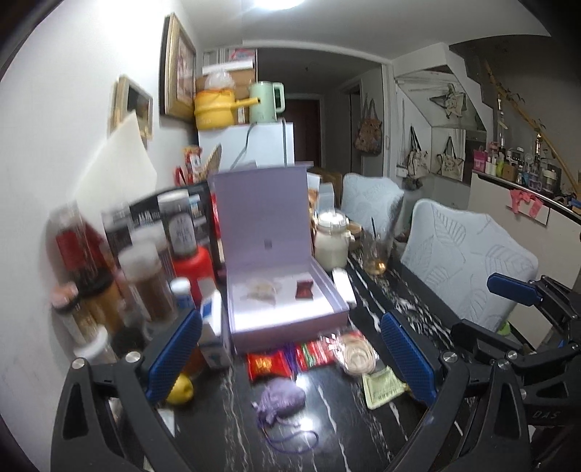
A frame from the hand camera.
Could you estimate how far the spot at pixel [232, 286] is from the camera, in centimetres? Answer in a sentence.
It's 54.7 cm away.
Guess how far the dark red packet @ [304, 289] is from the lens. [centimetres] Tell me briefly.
Depth: 52.9 cm.
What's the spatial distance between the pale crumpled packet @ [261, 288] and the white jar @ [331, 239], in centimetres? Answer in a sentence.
That's roughly 21.2 cm.
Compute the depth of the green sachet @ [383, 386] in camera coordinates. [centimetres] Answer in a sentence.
It's 27.3 cm away.
